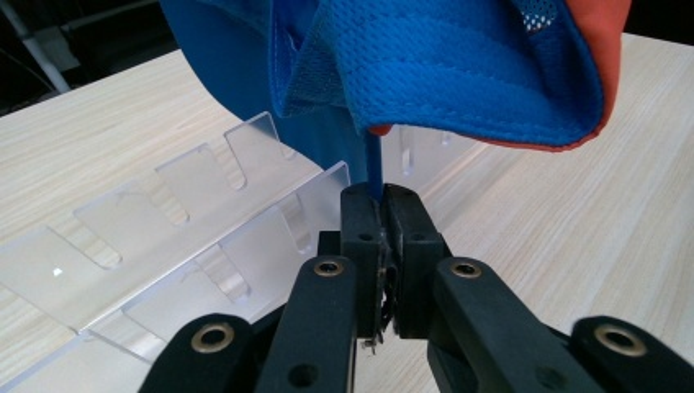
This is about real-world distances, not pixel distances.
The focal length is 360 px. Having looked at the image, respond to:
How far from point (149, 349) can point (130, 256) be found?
0.063 m

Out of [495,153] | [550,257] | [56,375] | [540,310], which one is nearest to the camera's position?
[56,375]

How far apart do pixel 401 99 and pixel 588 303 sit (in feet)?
0.541

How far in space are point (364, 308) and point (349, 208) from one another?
27 millimetres

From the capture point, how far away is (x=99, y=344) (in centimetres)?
12.3

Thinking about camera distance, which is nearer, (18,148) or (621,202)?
(621,202)

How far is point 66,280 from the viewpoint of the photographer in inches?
6.66

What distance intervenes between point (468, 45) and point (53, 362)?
0.520 ft

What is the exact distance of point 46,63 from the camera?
48.15 inches

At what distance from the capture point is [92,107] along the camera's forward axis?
0.353 meters

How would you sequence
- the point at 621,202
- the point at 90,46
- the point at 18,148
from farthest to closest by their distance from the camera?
the point at 90,46 → the point at 18,148 → the point at 621,202

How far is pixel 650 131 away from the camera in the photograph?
26.7 cm

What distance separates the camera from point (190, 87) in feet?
1.207

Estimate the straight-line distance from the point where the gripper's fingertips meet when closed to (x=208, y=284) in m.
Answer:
0.080

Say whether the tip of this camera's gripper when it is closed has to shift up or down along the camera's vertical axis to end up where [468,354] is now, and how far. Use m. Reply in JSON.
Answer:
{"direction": "down", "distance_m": 0.019}

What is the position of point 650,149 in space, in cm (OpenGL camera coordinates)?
(22.1, 3.3, -25.4)

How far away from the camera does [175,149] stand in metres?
0.294

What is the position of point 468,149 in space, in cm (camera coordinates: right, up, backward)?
(9.2, 3.4, -26.3)

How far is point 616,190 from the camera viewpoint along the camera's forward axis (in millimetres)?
229

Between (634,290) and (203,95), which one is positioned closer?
(634,290)

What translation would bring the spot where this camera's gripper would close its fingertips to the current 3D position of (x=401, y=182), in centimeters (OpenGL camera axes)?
(2.4, 1.5, -10.5)

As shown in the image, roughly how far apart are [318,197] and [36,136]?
1.039 feet

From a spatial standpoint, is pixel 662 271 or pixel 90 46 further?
pixel 90 46

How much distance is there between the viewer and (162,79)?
38.5 cm

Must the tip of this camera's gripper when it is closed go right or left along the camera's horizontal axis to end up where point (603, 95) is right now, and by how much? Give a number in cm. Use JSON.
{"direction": "right", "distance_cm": 4.5}

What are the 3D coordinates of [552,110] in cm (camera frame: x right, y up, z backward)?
(5.8, 2.4, -9.9)
